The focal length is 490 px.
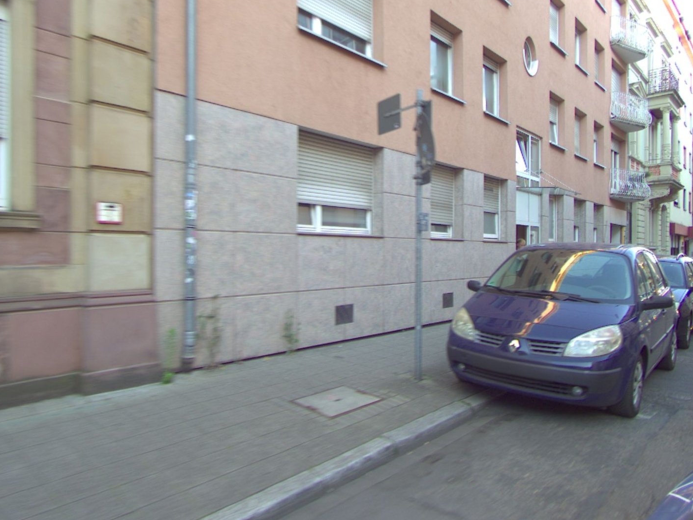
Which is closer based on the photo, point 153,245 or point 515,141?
point 153,245

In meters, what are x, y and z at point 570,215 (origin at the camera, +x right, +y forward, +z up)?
(6.68, 15.54, 1.30)

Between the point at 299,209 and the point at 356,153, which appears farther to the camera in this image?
the point at 356,153

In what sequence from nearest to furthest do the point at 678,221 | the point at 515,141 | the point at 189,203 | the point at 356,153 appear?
the point at 189,203
the point at 356,153
the point at 515,141
the point at 678,221

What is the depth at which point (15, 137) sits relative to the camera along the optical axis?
13.3ft

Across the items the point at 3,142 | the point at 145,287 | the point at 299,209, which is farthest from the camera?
the point at 299,209

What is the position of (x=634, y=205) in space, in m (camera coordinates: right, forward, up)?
(12.85, 23.63, 2.40)

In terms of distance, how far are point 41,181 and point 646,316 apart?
5779 millimetres

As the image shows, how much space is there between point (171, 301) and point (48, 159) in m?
1.83

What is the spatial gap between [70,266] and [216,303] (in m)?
1.71

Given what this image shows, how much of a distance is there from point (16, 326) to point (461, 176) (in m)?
8.58

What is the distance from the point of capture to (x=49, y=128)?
4254 millimetres

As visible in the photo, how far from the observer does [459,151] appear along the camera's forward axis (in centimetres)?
1014

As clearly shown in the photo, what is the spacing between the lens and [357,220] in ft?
26.5

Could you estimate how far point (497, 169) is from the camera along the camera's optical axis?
11.4 m

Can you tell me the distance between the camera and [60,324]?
427cm

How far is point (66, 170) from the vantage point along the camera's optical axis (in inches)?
173

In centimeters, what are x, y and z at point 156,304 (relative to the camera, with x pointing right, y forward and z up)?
(-198, 492, -44)

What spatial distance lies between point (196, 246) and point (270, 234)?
3.78 ft

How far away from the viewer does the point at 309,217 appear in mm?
7242

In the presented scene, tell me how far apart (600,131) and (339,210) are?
14.7m

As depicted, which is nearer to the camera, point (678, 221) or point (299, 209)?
point (299, 209)

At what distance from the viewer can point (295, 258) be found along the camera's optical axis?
21.7ft
